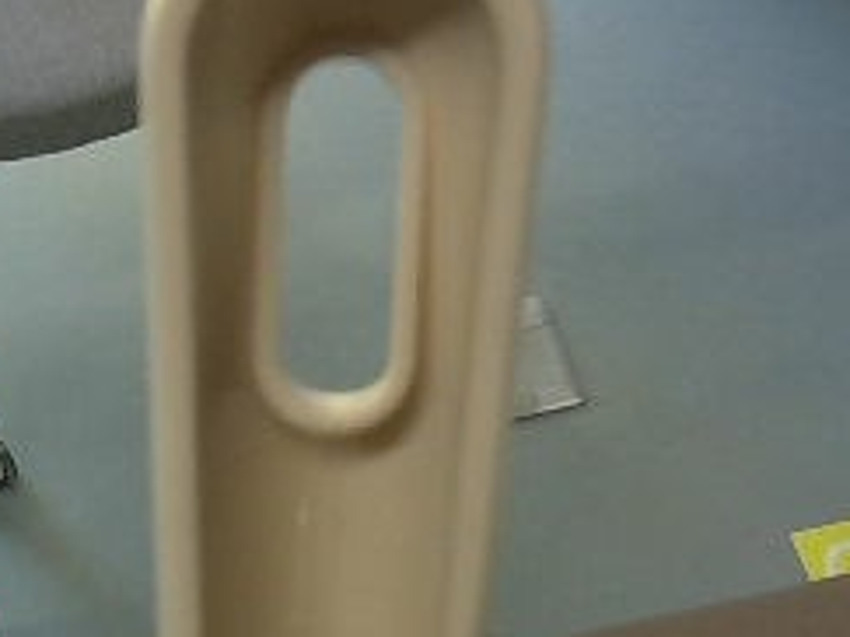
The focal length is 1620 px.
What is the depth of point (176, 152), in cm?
12.3
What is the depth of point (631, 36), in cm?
162.6
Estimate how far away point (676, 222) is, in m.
1.49
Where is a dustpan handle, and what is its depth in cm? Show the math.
Position in the image: (323, 516)
Endpoints: (155, 462), (501, 462)
Apparent size = 501 - 155 = 346 px
Real size ≈ 2.9 cm
Depth = focal length · real size / apparent size = 1620 · 2.9 / 346 = 13.6 cm
